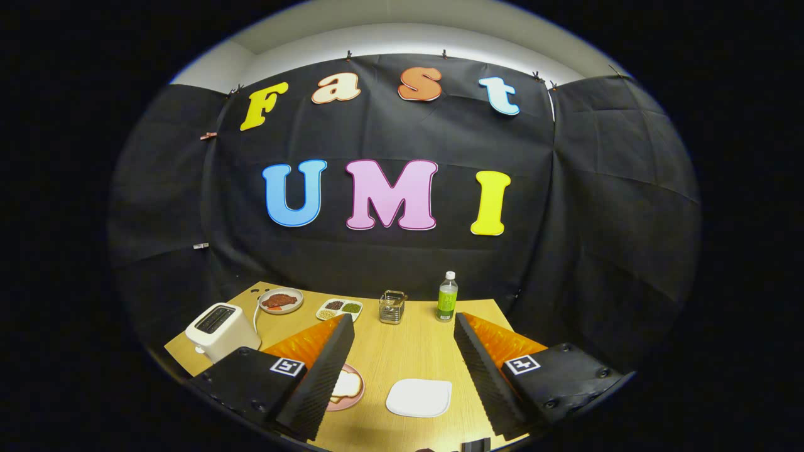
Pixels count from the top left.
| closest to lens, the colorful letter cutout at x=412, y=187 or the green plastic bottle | The green plastic bottle |
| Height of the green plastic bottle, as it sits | 8 in |
